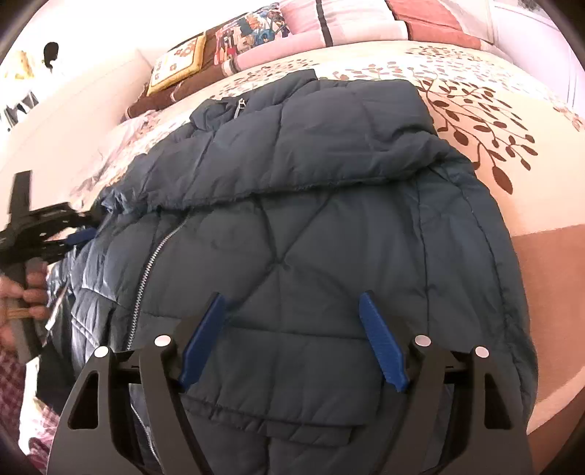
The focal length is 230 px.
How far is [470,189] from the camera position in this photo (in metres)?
0.13

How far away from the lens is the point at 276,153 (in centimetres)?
18.6

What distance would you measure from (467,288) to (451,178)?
9.1 centimetres

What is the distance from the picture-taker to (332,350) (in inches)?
3.69

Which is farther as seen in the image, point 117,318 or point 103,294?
point 103,294

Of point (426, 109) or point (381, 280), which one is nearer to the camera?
point (381, 280)

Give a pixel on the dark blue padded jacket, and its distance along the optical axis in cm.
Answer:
[310,236], 14.4 cm

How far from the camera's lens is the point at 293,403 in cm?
8.2

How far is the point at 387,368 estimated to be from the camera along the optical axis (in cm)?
6.8

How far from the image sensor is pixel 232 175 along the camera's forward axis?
0.20m

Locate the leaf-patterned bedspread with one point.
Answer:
(493, 120)

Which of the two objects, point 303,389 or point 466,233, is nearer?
point 303,389

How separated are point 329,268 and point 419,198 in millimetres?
86

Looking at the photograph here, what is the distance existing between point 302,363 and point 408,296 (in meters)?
0.06

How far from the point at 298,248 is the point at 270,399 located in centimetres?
9.0

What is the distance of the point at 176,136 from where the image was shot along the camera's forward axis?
362 millimetres

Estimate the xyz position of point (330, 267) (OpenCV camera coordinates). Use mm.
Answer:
(23, 16, 125)

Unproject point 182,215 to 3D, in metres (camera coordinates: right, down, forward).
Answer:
(-0.115, -0.025, 0.222)

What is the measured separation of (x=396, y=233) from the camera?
12.7 cm
